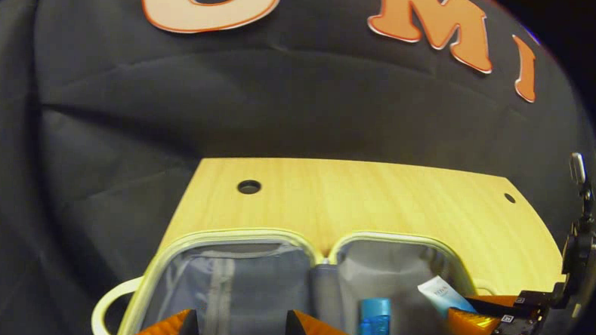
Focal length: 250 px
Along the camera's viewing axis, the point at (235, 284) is 28.7 cm out.
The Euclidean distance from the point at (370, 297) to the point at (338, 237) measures 15.6 cm.
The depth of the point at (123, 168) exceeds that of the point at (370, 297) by 24.4 cm.
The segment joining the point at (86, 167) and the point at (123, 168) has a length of 11.6 cm.
